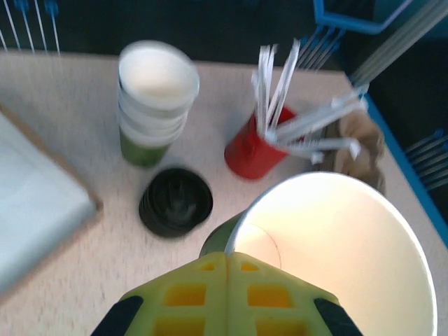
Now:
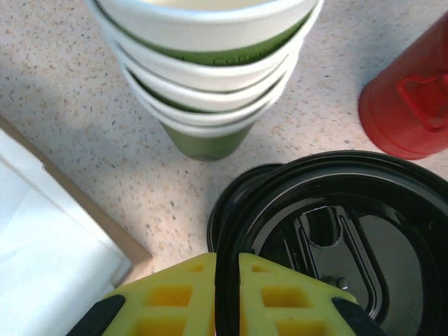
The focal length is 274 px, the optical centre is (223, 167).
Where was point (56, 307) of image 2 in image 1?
[45, 233]
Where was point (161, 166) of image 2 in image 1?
[112, 168]
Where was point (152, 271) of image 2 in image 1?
[102, 225]
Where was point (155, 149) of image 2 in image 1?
[109, 159]
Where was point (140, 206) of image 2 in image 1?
[98, 187]
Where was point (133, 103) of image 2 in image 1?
[98, 133]
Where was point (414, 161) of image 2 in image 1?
[250, 181]
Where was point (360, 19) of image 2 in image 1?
[229, 110]
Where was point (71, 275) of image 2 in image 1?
[57, 216]
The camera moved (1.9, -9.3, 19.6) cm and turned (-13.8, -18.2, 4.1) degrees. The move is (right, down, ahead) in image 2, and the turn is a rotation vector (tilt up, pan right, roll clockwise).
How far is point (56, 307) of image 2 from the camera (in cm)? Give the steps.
Same point in image 1: (45, 233)
Lens distortion: small
Without the rotation = (45, 233) rotated by (13.8, 18.2, -4.1) degrees = (156, 169)
Parallax in y = 169 - 307 = -138 px
Pixels from centre = 169 - 167 = 2 px
Depth = (focal length * move down - pixels from centre * move ahead) / parallax = (274 * (-9.3) - 2 * 19.6) / (-138) = (-2548.2 - 39.2) / (-138) = -2587.4 / (-138) = 18.7 cm
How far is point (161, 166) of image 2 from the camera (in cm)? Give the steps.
Same point in image 1: (112, 168)
Lens distortion: small
Without the rotation = (112, 168) rotated by (13.8, 18.2, -4.1) degrees = (201, 107)
Parallax in y = 107 - 166 = -59 px
Pixels from centre = 107 - 167 = -60 px
Depth = (focal length * move down - pixels from centre * move ahead) / parallax = (274 * (-9.3) - (-60) * 19.6) / (-59) = (-2548.2 - (-1176)) / (-59) = -1372.2 / (-59) = 23.3 cm
